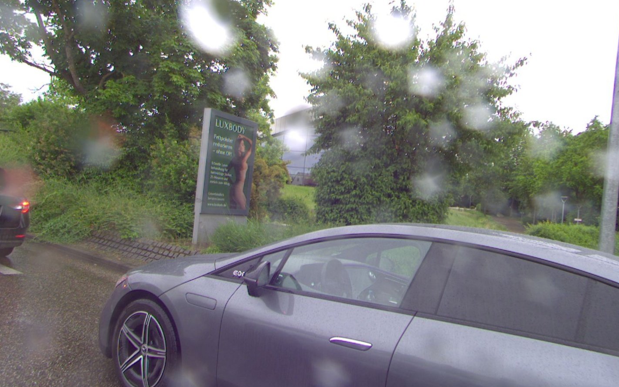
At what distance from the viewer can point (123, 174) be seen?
35.2 feet

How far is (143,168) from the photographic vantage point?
1108 cm

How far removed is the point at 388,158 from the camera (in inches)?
358

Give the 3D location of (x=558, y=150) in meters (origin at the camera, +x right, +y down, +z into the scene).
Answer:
(24.25, -4.01, 41.55)

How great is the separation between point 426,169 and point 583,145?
125 feet

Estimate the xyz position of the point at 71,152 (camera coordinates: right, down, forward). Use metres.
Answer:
(-6.42, -1.05, 11.74)

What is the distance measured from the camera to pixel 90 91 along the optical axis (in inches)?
522

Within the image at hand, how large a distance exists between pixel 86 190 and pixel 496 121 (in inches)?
367

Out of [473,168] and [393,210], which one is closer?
[393,210]

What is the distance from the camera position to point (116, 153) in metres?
10.7

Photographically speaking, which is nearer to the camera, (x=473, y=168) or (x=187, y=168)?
(x=473, y=168)

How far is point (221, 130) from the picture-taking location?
8428mm

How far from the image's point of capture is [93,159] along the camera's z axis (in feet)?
35.6

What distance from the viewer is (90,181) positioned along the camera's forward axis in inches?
436

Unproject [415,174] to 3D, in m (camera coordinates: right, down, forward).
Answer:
(2.05, -0.35, 8.28)

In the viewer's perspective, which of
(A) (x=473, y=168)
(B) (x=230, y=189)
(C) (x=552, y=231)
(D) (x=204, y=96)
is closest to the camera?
(A) (x=473, y=168)

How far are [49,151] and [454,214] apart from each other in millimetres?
10239

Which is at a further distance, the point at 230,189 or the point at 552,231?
the point at 552,231

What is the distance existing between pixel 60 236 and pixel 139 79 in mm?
5033

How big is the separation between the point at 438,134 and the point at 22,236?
249 inches

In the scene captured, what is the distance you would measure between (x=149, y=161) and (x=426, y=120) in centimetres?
695

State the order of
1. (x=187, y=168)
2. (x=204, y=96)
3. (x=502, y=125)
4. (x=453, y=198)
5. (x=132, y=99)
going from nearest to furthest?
(x=502, y=125) < (x=453, y=198) < (x=187, y=168) < (x=132, y=99) < (x=204, y=96)

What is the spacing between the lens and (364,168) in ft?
24.1
